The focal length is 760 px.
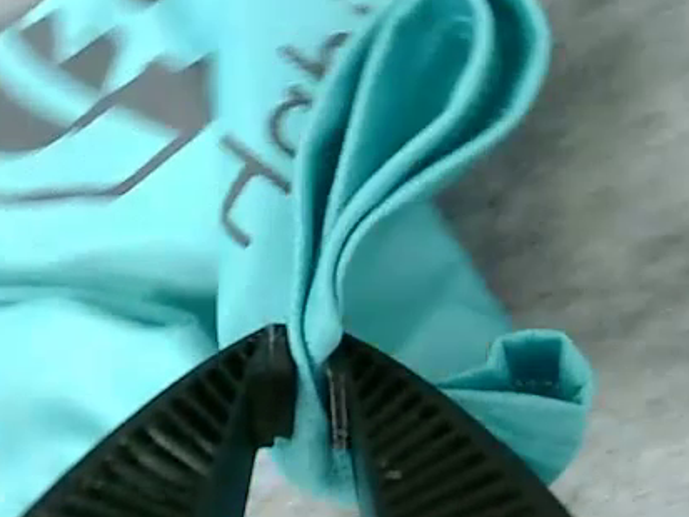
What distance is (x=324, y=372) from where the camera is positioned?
12.6 cm

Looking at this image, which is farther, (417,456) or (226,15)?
(226,15)

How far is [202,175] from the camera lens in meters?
0.205

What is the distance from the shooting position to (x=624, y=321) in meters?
0.239

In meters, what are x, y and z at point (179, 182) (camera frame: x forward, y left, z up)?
(0.206, 0.045, 0.021)

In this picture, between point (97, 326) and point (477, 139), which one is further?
point (97, 326)

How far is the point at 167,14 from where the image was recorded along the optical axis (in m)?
0.194

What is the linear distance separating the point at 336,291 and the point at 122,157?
4.03 inches

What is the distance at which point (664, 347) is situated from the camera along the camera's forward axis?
0.797 ft

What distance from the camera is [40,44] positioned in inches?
7.88

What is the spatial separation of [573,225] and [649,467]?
9.1 centimetres

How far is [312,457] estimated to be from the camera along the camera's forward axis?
0.133 m

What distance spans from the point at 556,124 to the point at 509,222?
32 mm

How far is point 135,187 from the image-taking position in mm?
208

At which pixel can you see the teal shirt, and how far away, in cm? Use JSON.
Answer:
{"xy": [37, 269], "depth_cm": 21.6}

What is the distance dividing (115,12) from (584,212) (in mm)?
143

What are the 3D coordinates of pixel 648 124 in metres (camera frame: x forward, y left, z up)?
(0.217, -0.086, 0.038)

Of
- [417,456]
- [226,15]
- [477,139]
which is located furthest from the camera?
[226,15]
